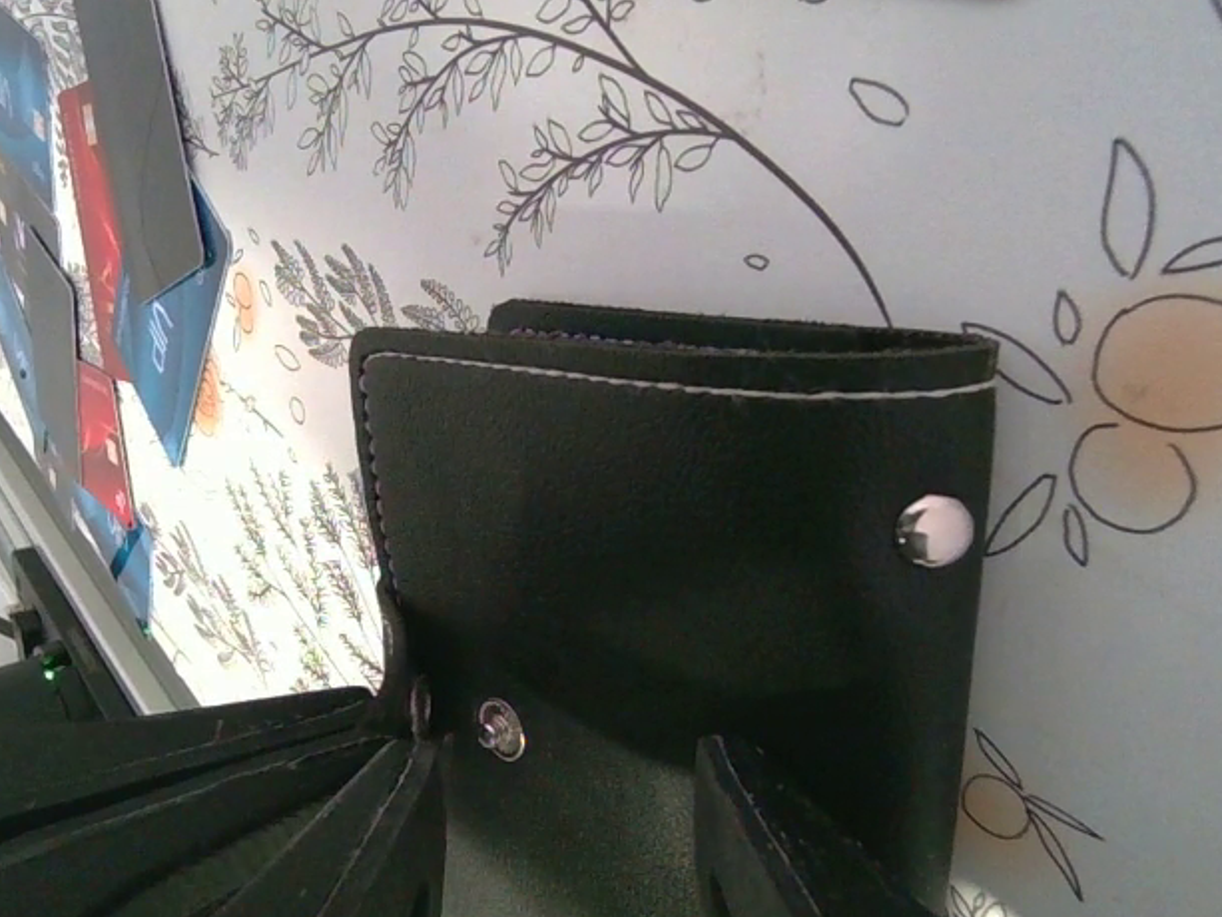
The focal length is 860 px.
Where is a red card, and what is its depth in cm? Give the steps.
Pixel: (104, 481)
Edge pixels: (87, 362), (110, 510)
Apparent size = √((110 − 87)² + (510 − 362)²) = 150 px
Actual size ≈ 5.5 cm
Depth = focal length × actual size / apparent size = 860 × 5.5 / 150 = 31.5 cm
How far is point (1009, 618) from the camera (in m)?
0.081
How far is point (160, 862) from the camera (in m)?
0.085
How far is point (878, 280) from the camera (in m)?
0.084
